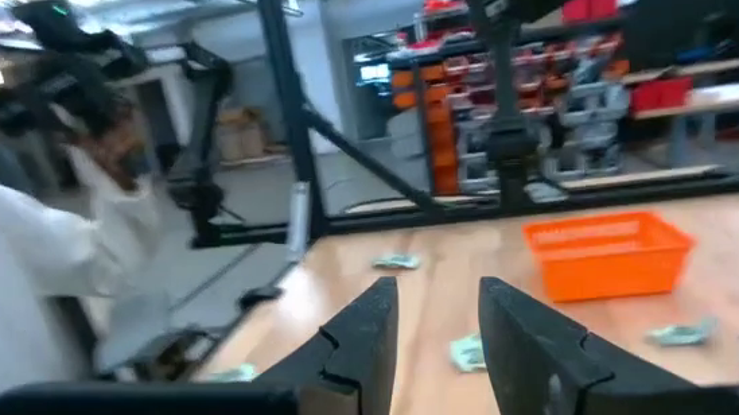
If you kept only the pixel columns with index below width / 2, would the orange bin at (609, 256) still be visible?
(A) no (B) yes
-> (A) no
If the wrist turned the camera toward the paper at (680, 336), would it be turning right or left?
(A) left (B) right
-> (B) right
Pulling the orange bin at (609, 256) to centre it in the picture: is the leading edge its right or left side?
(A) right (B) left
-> (B) left
